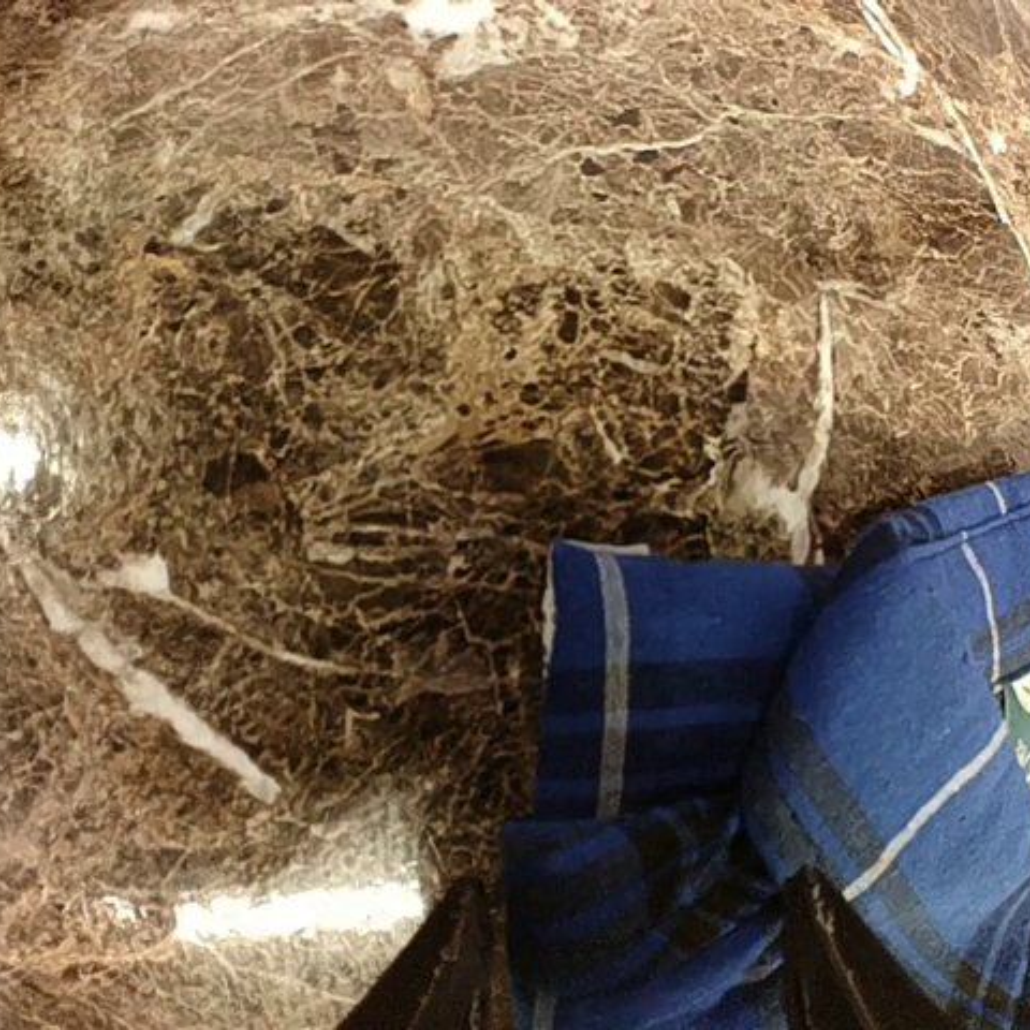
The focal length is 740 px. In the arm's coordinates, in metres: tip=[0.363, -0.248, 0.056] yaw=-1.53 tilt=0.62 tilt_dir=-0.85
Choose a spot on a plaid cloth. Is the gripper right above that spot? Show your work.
Plaid cloth: pixel (754, 724)
Spot straight below the gripper: (640, 908)
Offset right in the image ≈ 0.025 m
Offset up in the image ≈ 0.021 m
Image right, in the arm's axes = (cos(yaw), sin(yaw)) = (cos(-1.53), sin(-1.53)) = (0.041, -0.999)
Image up, in the arm's axes = (-sin(yaw), cos(yaw)) = (0.999, 0.041)
Move = offset right × image right + offset up × image up = 0.025 × (0.041, -0.999) + 0.021 × (0.999, 0.041) = (0.022, -0.024) m
Target = tip + move = (0.363, -0.248) + (0.022, -0.024) = (0.385, -0.272) m
Length of the move = √(0.022² + (-0.024)²) = 0.033 m
Lined up (within 0.02 m)? 0.033 ≥ 0.02, so no
